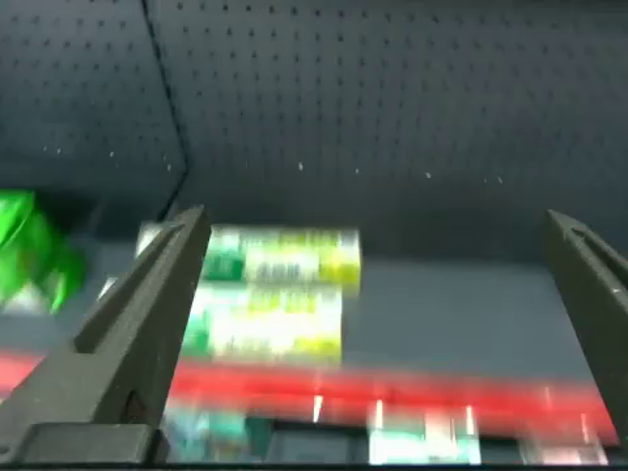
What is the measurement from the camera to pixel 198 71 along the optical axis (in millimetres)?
552

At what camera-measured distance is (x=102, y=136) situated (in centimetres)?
63.8

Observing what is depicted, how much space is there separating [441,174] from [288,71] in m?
0.24

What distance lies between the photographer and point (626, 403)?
83 millimetres

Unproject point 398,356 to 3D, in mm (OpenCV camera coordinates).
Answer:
(78, 113, 392)

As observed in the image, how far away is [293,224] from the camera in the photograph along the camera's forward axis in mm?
539

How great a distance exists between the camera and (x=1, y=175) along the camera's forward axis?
0.64 meters

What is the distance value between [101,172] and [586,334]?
666 millimetres

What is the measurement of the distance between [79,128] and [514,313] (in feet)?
2.04

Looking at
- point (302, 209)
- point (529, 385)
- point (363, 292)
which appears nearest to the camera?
point (529, 385)

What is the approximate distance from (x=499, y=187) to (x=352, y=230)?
22.5 cm

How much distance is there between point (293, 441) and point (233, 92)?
0.58m

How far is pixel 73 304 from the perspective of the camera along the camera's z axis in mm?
455

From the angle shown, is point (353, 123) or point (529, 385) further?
point (353, 123)

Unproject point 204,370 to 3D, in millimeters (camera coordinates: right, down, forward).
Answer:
(-100, 125, 402)

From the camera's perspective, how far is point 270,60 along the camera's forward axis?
530 mm

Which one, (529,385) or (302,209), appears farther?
(302,209)

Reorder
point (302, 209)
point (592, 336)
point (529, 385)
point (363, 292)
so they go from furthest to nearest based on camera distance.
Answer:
point (302, 209)
point (363, 292)
point (529, 385)
point (592, 336)

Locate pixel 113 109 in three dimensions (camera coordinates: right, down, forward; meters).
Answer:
(-0.272, -0.171, 0.607)

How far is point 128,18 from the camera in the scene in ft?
1.72

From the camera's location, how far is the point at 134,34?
0.54 m

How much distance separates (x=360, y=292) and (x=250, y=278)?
0.12 metres

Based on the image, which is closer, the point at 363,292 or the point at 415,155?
the point at 363,292
